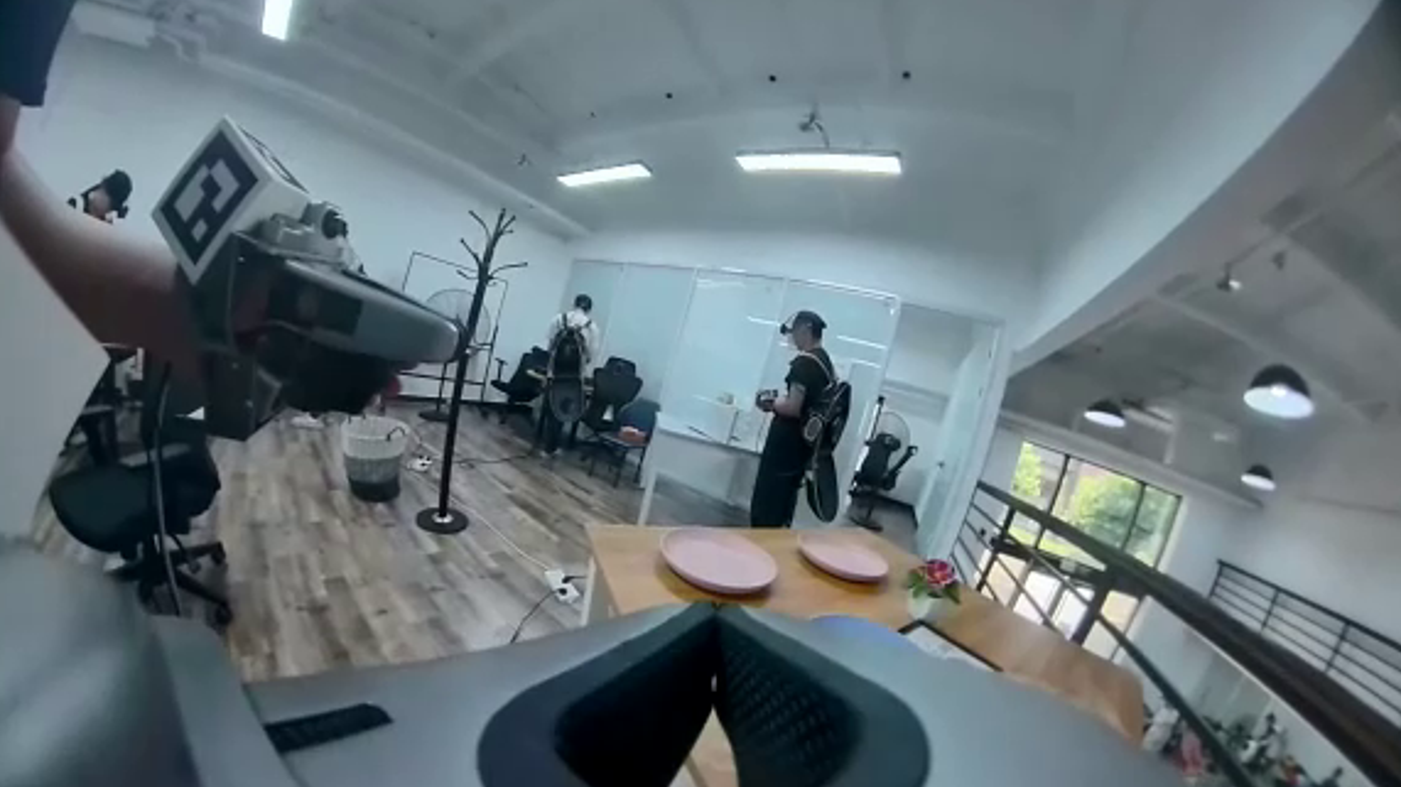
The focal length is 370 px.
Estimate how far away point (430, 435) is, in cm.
300.4
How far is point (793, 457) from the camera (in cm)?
221.6
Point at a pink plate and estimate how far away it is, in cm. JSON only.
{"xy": [715, 560], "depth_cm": 77.3}
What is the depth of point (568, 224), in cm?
439.8
